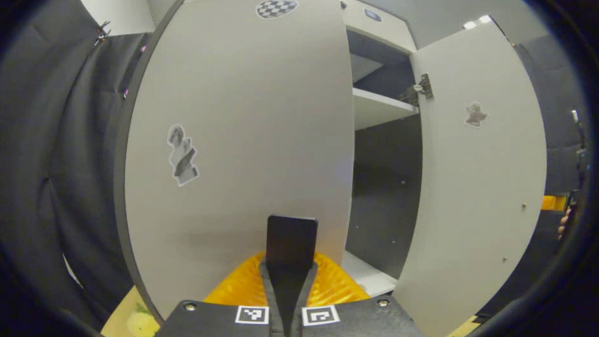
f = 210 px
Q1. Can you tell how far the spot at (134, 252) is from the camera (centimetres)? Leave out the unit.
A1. 13.6

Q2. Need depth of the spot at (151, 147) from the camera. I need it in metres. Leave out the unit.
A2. 0.140

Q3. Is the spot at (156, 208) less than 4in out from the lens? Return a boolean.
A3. False

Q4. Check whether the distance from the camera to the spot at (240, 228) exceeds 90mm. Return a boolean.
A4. True

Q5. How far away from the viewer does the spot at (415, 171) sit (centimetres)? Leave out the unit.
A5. 35.6

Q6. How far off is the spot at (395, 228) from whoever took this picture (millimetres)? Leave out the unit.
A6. 393

